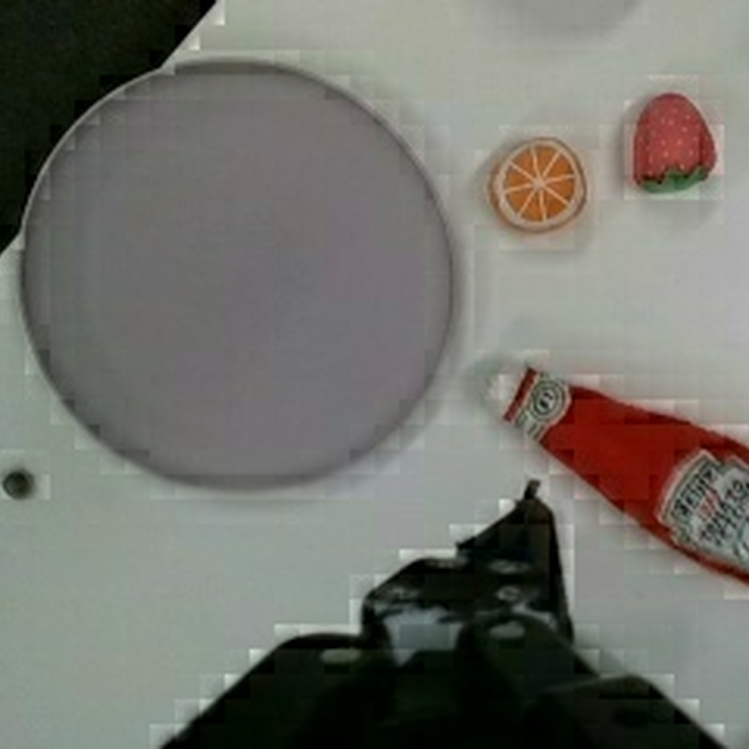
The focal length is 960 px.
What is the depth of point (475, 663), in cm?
10.5
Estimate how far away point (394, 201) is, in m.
0.520
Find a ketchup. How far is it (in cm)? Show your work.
Pixel: (719, 500)
Edges: (631, 517), (678, 418)
Apparent size = √((678 − 631)² + (517 − 418)²) = 110 px
Physical size ≈ 6.0 cm
Depth = focal length × physical size ÷ apparent size = 960 × 6.0 ÷ 110 = 52.4 cm
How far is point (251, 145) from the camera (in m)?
0.510
